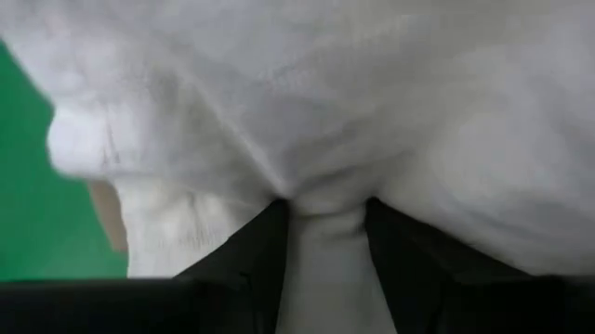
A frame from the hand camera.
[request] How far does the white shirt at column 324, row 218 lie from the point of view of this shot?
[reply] 10.8 cm
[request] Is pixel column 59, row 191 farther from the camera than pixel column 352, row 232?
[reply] yep
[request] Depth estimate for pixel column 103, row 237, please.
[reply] 15.8 cm
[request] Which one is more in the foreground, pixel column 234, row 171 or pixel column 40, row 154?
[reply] pixel column 234, row 171
